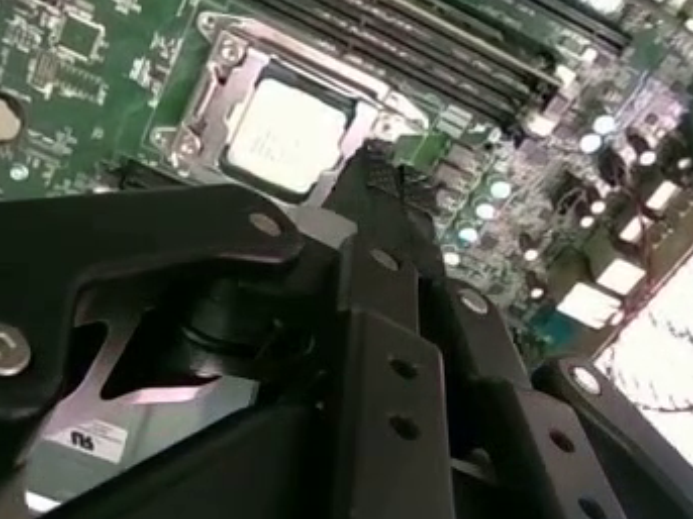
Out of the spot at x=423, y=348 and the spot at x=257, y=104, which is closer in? Checking the spot at x=423, y=348 against the spot at x=257, y=104, the one with less depth is the spot at x=423, y=348.
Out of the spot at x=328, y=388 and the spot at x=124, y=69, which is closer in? Checking the spot at x=328, y=388 against the spot at x=124, y=69, the one with less depth is the spot at x=328, y=388.
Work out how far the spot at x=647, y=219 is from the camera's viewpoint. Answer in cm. As far as I can tell, the spot at x=647, y=219 is 34.2 cm from the camera.
